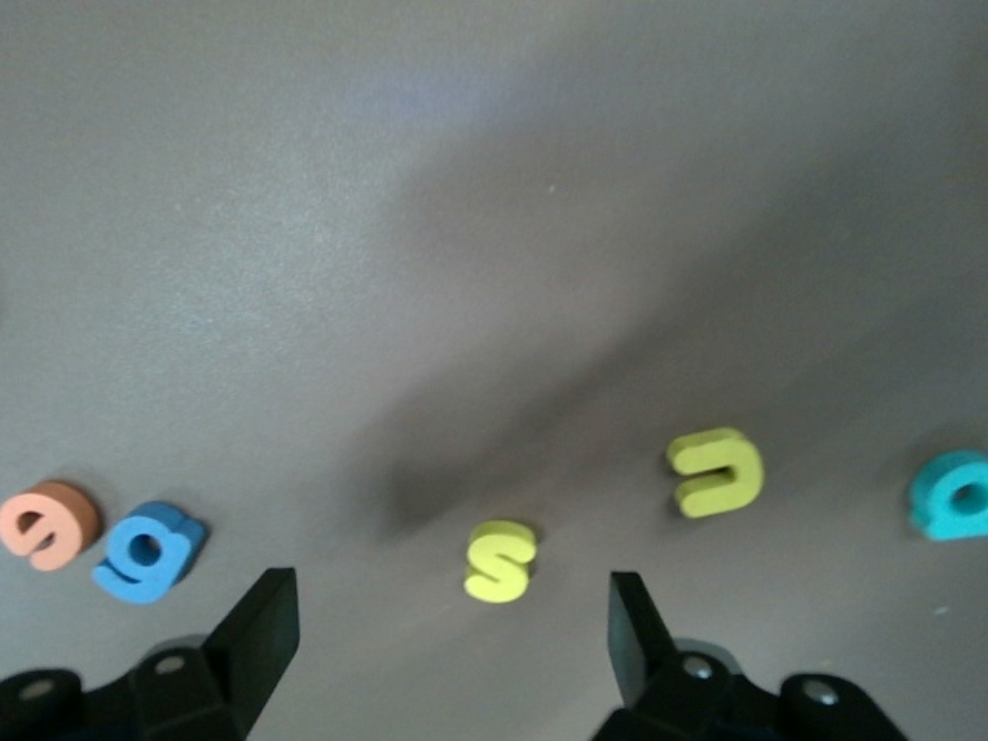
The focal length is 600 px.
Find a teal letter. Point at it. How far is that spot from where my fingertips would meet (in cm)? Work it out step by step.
Where the fingertips would meet: pixel (458, 590), depth ≈ 16.4 cm
Teal letter: pixel (951, 496), depth ≈ 17.9 cm
Forward = object depth - fingertip depth = 17.9 - 16.4 = 1.5 cm
Right of the fingertips ≈ 14.8 cm
Down from the fingertips ≈ -2.2 cm
Straight-line distance = √(forward² + right² + down²) = √(1.5² + 14.8² + (-2.2)²) = 15.0 cm
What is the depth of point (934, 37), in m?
0.147
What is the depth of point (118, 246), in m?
0.165
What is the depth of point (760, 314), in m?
0.167
